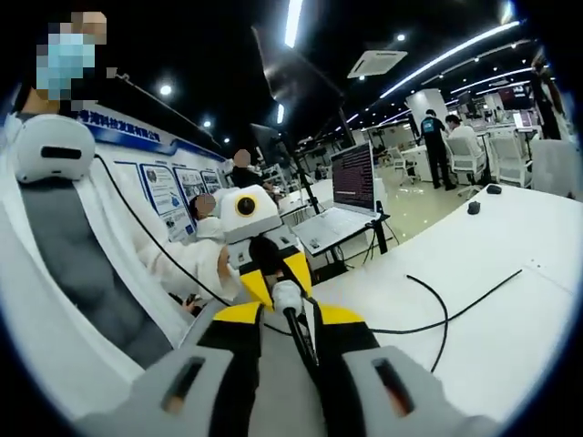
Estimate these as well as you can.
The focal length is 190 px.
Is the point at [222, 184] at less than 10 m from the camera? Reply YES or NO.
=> YES.
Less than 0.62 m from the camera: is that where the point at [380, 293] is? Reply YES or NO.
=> YES.
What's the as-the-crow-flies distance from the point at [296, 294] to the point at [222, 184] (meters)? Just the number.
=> 4.40
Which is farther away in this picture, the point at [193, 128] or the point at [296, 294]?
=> point at [193, 128]
